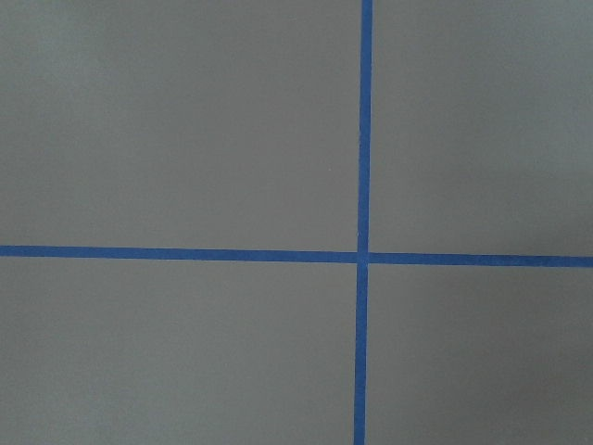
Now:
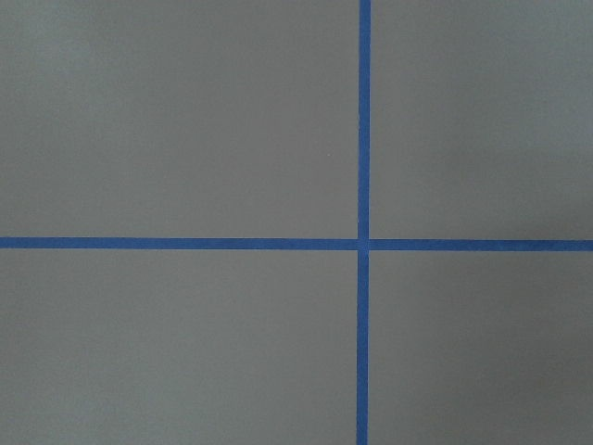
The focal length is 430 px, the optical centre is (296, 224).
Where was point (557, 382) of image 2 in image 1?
[550, 395]
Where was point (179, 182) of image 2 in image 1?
[183, 193]
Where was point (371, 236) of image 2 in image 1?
[370, 250]
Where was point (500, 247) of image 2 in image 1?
[497, 262]
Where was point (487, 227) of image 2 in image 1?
[484, 242]
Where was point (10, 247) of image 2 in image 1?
[16, 255]
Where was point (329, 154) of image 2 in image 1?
[330, 168]
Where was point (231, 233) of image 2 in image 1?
[233, 244]
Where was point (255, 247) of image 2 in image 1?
[256, 259]
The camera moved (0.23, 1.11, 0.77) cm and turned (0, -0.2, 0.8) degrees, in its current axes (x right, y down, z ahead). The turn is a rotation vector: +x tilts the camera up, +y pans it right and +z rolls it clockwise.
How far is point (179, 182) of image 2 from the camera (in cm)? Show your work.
In image 1: (183, 193)
Lens distortion: small
With the camera's turn undone = (183, 193) rotated by (0, 0.2, -0.8) degrees = (184, 195)
Parallax in y = 195 - 182 = 13 px
Pixels from centre = 195 - 224 = -29 px
Depth = (focal length * move down - pixels from centre * move ahead) / parallax = (430 * 1.11 - (-29) * 0.77) / 13 = (477.3 - (-22.33)) / 13 = 499.63 / 13 = 38.4 cm
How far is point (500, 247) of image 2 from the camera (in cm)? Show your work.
In image 1: (497, 262)
Lens distortion: small
With the camera's turn undone = (497, 262) rotated by (0, 0.2, -0.8) degrees = (499, 259)
Parallax in y = 259 - 247 = 12 px
Pixels from centre = 259 - 224 = 35 px
Depth = (focal length * move down - pixels from centre * move ahead) / parallax = (430 * 1.11 - 35 * 0.77) / 12 = (477.3 - 26.95) / 12 = 450.35 / 12 = 37.5 cm
